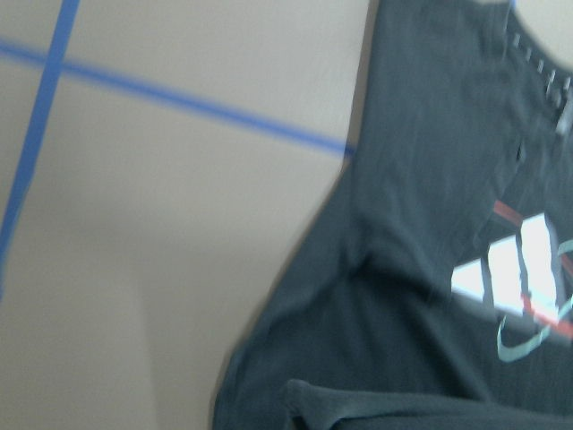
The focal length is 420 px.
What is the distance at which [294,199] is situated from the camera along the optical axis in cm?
32.3

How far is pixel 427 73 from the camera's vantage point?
383 mm

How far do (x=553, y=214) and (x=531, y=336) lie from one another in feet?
0.418

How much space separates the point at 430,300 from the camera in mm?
357

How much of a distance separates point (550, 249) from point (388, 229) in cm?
19.4

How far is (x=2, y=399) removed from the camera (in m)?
0.242

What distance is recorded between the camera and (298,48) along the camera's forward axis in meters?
0.340

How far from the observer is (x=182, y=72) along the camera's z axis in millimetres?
303

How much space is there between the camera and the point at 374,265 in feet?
1.118

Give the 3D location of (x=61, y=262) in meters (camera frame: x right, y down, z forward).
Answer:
(-0.141, 0.029, 0.261)

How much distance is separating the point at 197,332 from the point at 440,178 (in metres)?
0.248

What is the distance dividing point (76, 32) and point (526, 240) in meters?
0.424

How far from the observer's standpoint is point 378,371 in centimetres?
33.1

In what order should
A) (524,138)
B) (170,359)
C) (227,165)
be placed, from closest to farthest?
1. (170,359)
2. (227,165)
3. (524,138)

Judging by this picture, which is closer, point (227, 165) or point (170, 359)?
point (170, 359)

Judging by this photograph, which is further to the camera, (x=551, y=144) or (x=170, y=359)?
(x=551, y=144)

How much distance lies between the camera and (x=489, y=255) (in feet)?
1.270

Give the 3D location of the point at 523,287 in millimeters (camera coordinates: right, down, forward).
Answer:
(226, 67, 398)

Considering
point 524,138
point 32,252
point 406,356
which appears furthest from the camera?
point 524,138

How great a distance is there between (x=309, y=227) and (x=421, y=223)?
0.349 feet

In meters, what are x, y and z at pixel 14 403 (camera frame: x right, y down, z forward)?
(-0.160, 0.110, 0.244)

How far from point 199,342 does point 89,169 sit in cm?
13.7

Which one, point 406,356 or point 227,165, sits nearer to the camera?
point 227,165
